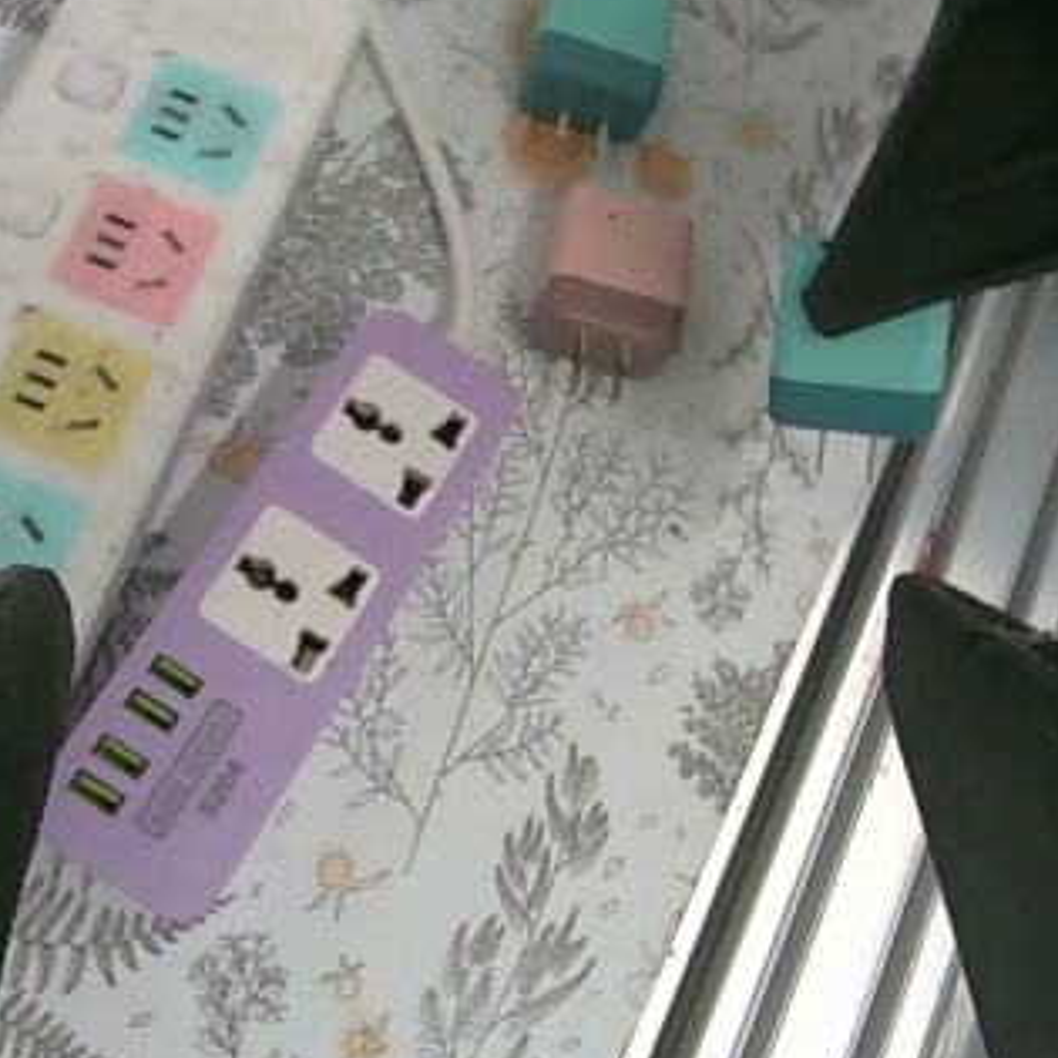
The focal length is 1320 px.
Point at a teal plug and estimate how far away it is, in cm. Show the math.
Location: (871, 381)
Endpoints: (778, 329), (949, 348)
Apparent size = sqrt((949 - 778)^2 + (348 - 329)^2) = 172 px
Real size ≈ 4.2 cm
Distance = focal length * real size / apparent size = 1320 * 4.2 / 172 = 32.2 cm
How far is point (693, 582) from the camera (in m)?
0.380
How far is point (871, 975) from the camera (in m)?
0.357
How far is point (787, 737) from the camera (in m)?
0.373
